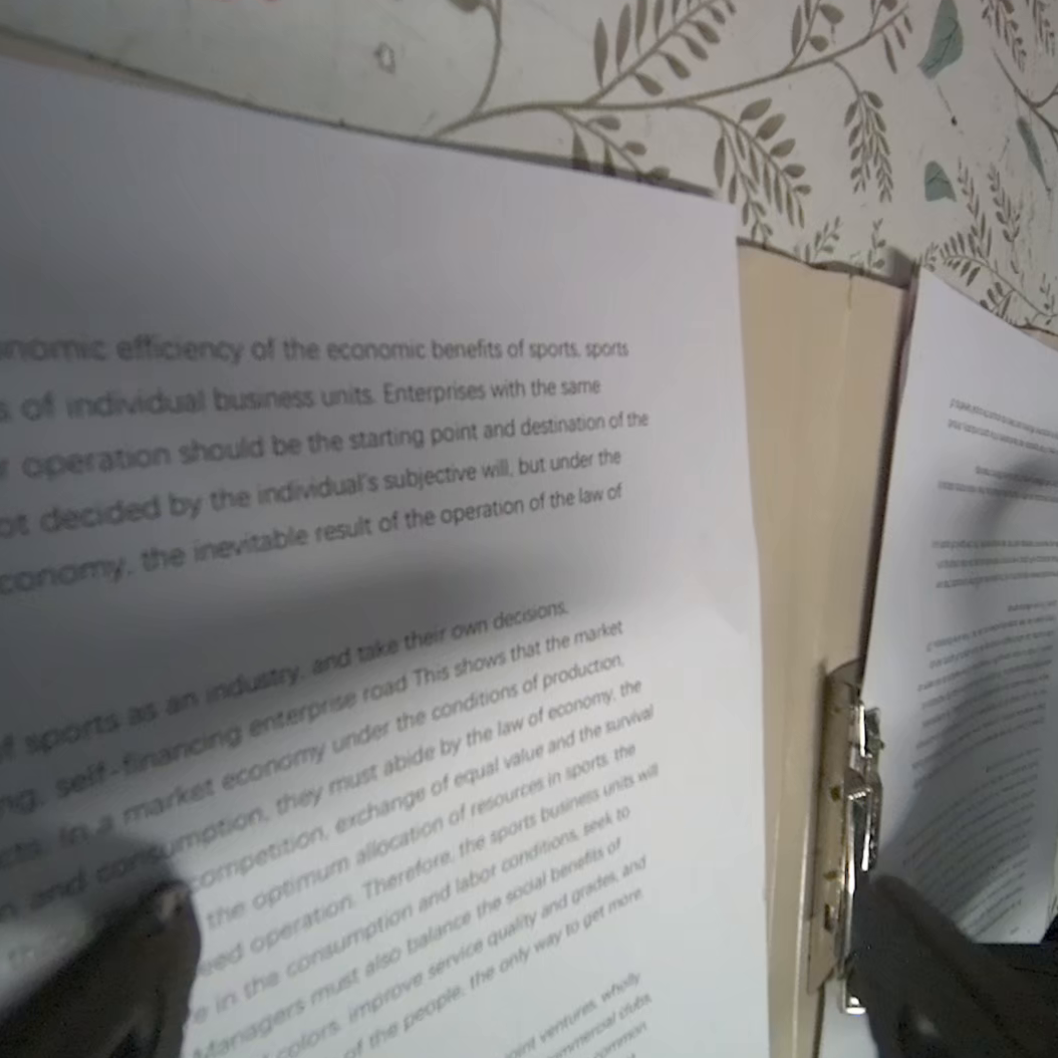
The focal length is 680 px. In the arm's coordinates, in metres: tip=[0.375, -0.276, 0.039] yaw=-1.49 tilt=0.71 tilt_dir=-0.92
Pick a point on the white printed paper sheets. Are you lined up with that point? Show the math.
White printed paper sheets: pixel (184, 242)
Where the gripper would land, going straight down: (418, 829)
Gap right in the picture ≈ -0.032 m
Gap up in the picture ≈ 0.087 m
Picture right, in the arm's axes = (cos(yaw), sin(yaw)) = (cos(-1.49), sin(-1.49)) = (0.081, -0.997)
Picture up, in the arm's axes = (-sin(yaw), cos(yaw)) = (0.997, 0.081)
Move = gap right × picture right + gap up × picture up = -0.032 × (0.081, -0.997) + 0.087 × (0.997, 0.081) = (0.084, 0.039) m
Goal = tip + move = (0.375, -0.276) + (0.084, 0.039) = (0.459, -0.237) m
Length of the move = √(0.084² + 0.039²) = 0.093 m
Lined up (within 0.02 m)? 0.093 ≥ 0.02, so no
